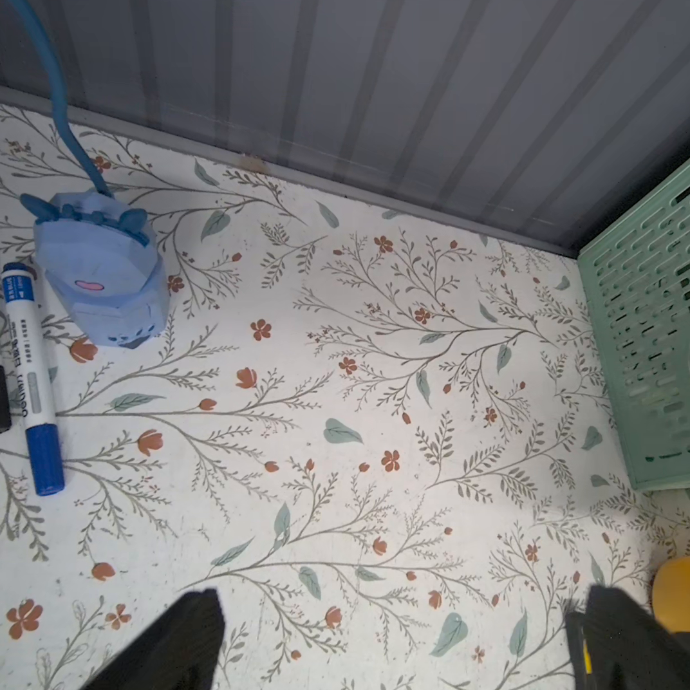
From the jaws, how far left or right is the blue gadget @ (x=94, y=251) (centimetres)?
Something like 16 cm to the left.
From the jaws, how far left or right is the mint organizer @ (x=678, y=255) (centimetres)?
Something like 26 cm to the right.
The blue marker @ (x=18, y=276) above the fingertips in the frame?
Yes.
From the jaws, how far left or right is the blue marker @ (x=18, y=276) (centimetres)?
Something like 24 cm to the left.
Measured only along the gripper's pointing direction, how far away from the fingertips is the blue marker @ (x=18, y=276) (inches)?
Close to 8 in.
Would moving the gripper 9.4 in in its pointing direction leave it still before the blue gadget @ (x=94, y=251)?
no
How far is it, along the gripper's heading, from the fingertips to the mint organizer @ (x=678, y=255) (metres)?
About 0.33 m, forward only.
